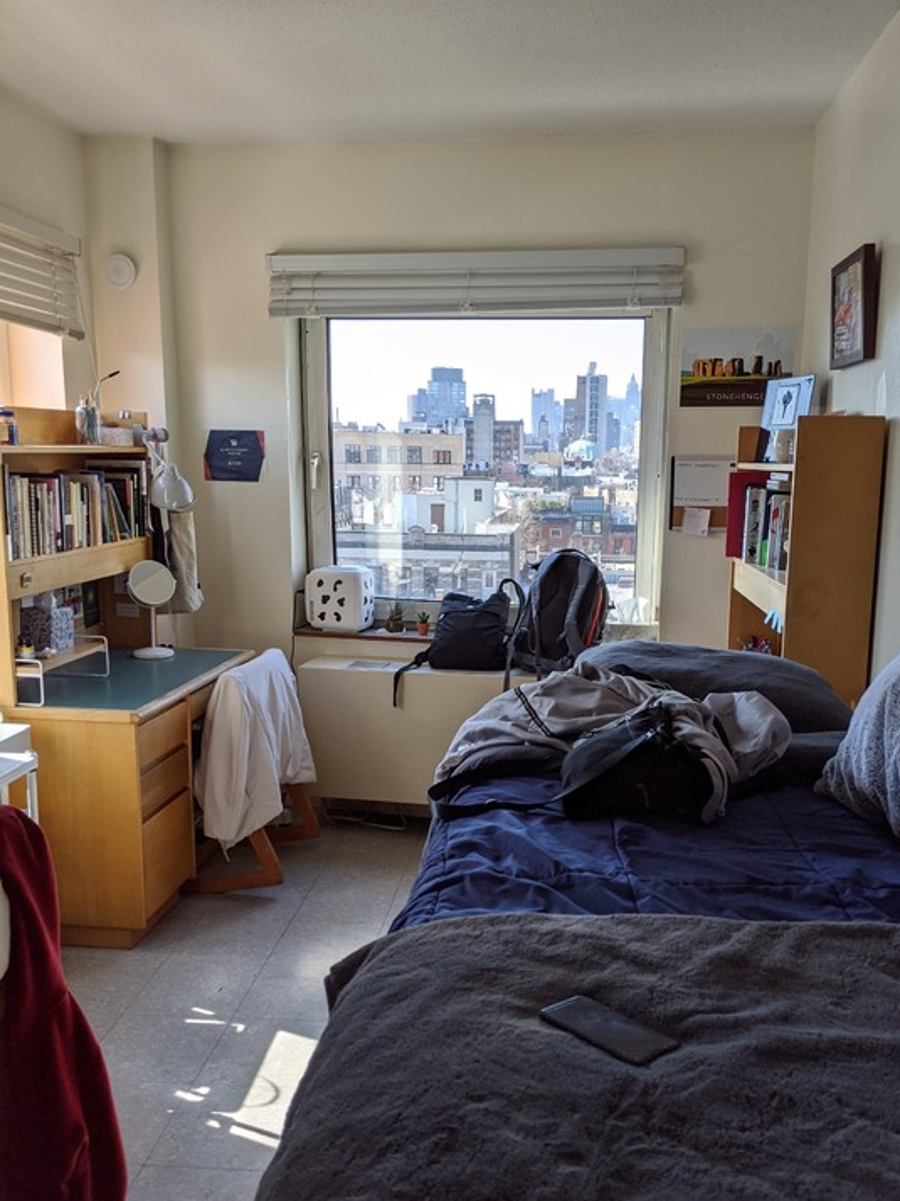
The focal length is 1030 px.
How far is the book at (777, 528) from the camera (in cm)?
296.1
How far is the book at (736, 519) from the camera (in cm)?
348.4
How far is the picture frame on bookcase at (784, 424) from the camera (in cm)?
317.8
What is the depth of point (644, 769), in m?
1.824
